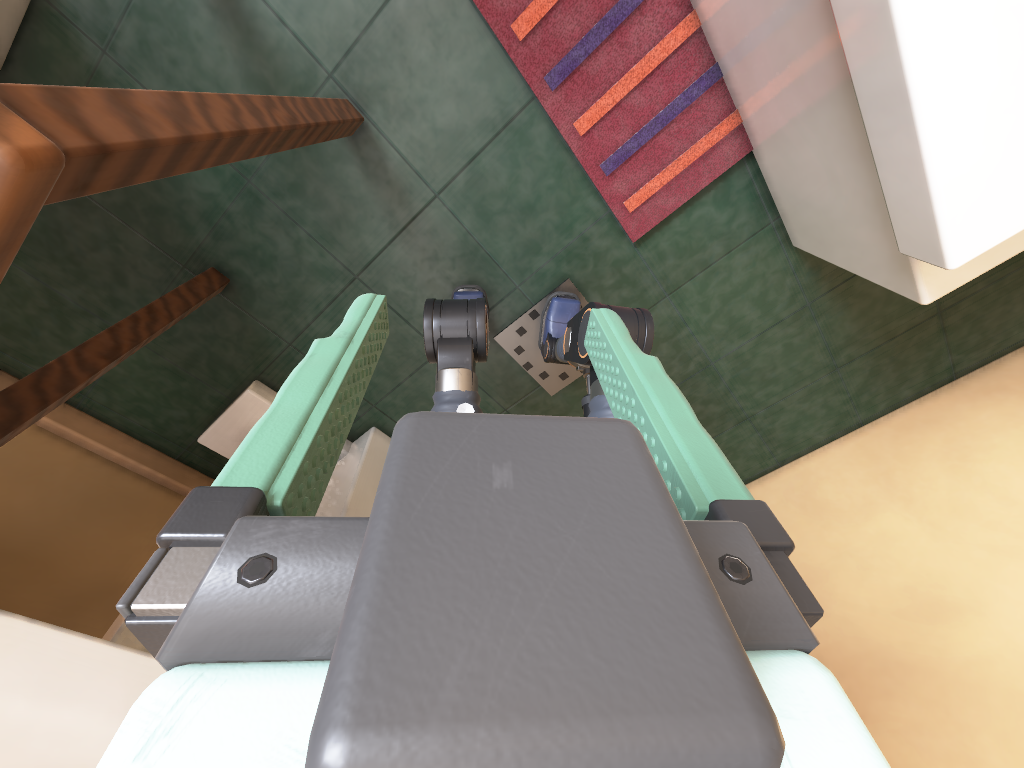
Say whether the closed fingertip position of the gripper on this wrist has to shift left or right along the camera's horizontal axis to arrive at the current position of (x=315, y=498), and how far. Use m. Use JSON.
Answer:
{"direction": "left", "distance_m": 0.035}

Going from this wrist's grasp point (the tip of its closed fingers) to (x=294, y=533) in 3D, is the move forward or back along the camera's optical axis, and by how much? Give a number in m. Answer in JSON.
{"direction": "back", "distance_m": 0.107}

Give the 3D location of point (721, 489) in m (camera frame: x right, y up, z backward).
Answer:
(0.045, -0.023, -0.087)

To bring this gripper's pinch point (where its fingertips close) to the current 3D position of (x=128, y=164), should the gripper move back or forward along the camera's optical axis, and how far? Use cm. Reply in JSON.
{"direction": "forward", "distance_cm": 14.5}

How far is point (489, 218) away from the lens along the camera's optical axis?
100.7 centimetres

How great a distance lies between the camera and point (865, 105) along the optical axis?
553 millimetres

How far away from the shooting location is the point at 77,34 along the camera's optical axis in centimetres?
78.0

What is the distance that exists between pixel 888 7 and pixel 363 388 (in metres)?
0.69

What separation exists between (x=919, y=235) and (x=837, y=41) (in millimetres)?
304

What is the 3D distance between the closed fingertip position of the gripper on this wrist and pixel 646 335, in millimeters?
572

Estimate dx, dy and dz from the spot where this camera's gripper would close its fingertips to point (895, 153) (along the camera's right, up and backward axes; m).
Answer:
(0.535, 0.290, -0.394)

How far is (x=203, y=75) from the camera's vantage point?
82.4 centimetres

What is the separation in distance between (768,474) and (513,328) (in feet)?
3.88

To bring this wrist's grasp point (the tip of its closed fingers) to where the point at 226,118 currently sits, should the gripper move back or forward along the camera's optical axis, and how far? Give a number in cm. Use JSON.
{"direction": "forward", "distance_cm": 25.9}

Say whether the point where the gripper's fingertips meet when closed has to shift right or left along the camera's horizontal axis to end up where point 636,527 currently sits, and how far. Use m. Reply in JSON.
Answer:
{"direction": "right", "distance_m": 0.021}

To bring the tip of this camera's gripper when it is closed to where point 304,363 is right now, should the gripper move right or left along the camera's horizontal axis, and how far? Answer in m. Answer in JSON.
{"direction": "left", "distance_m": 0.048}

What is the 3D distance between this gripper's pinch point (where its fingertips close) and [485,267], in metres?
0.95

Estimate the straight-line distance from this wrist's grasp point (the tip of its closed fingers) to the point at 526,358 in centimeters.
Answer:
106.3

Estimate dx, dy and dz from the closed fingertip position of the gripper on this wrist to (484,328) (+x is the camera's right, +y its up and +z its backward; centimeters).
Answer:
(-3.6, 6.5, -49.9)

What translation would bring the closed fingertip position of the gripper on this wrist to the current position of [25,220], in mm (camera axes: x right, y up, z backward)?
(-299, 77, -92)
